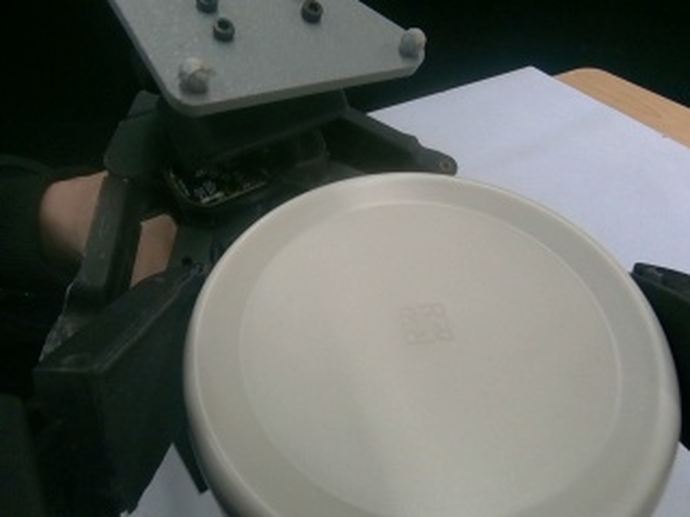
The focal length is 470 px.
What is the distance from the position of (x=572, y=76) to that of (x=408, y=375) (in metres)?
0.609

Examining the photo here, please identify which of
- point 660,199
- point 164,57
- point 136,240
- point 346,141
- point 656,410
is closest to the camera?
point 656,410

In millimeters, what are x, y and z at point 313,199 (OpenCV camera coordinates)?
(-6, -12, 92)

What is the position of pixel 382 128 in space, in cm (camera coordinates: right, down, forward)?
(1.4, -4.6, 16.6)

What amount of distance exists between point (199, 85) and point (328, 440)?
0.227 ft

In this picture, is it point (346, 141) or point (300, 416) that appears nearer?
point (300, 416)

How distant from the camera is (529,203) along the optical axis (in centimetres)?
9.2

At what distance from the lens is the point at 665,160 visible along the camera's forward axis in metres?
0.395

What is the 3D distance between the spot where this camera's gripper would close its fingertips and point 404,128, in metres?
0.397

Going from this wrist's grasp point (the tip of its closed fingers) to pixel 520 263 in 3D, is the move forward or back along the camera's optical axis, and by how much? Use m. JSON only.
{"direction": "back", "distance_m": 0.027}

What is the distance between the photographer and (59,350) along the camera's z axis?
2.56 inches

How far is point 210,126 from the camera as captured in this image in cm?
11.3

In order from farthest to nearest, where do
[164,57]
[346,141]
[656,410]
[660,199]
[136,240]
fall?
[660,199]
[346,141]
[136,240]
[164,57]
[656,410]

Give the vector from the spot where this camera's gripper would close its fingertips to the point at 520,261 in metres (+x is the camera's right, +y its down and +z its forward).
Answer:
(0.017, -0.008, -0.027)

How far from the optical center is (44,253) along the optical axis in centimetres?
21.5

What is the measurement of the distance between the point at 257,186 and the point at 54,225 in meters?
0.124

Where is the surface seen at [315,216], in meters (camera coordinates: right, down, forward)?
(-0.005, -0.008, 0.090)

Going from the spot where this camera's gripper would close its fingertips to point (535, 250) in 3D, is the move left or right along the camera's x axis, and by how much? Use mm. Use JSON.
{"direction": "right", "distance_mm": 21}

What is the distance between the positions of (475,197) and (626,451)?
2.04 inches

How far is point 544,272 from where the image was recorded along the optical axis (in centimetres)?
8.3

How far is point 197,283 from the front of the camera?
0.288 ft

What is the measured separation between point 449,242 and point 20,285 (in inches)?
8.52

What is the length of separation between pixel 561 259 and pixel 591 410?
0.094 feet

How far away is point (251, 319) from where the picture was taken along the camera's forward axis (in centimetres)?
7.7

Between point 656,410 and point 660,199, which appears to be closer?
point 656,410

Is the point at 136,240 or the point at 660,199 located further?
the point at 660,199

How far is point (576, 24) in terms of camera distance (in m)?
0.900
